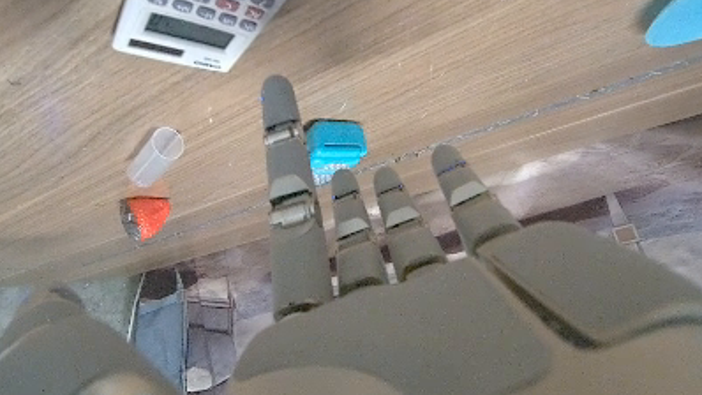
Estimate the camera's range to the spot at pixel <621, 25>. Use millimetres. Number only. 271
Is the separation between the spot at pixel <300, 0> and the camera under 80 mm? no
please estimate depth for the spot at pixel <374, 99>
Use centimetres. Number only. 29.8
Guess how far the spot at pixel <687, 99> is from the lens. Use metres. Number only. 0.489
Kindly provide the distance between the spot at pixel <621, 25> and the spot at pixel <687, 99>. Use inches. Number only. 12.1
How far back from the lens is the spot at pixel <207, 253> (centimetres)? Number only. 89.8
